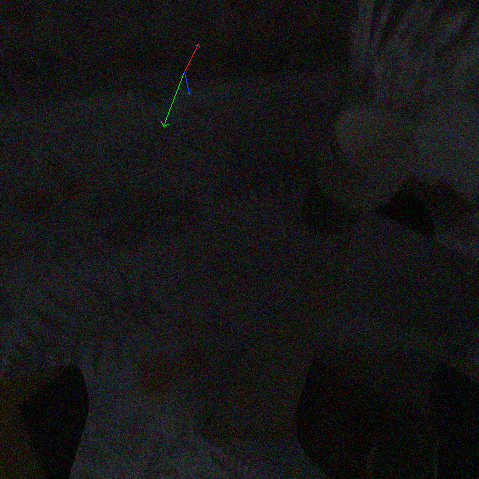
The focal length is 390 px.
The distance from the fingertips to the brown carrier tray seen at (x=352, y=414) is 321 millimeters.
